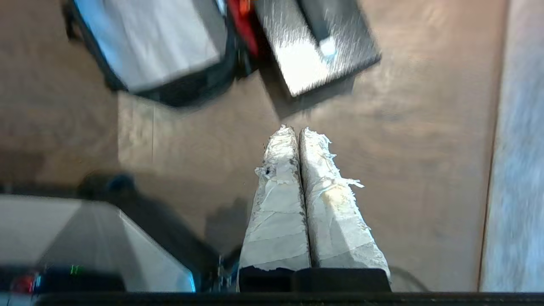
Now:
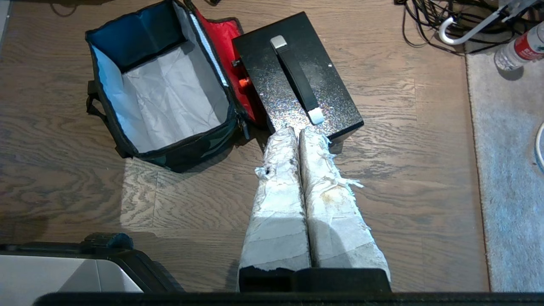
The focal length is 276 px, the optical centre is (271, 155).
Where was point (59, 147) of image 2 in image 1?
[42, 78]
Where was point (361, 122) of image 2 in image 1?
[378, 59]
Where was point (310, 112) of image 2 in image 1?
[321, 42]
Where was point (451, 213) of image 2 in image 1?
[460, 158]
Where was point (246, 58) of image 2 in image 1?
out of view
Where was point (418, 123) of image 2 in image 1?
[441, 59]
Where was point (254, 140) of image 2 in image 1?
[257, 72]
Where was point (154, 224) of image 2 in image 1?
[154, 162]
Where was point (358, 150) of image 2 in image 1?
[370, 86]
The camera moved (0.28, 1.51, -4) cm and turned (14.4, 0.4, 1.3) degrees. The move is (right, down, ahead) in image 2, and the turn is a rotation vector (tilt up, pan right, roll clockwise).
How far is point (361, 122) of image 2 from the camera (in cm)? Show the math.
In image 1: (378, 59)
Lens distortion: small
Without the rotation = (378, 59) rotated by (-14.4, -0.4, -1.3) degrees = (369, 130)
Disparity in x = 369 - 361 = 8 px, too small to triangulate
Depth: about 52.5 cm
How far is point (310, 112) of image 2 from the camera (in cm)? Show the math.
In image 1: (321, 42)
Lens distortion: small
Without the rotation = (321, 42) rotated by (-14.4, -0.4, -1.3) degrees = (314, 116)
Disparity in x = 314 - 310 = 4 px, too small to triangulate
Depth: about 51.4 cm
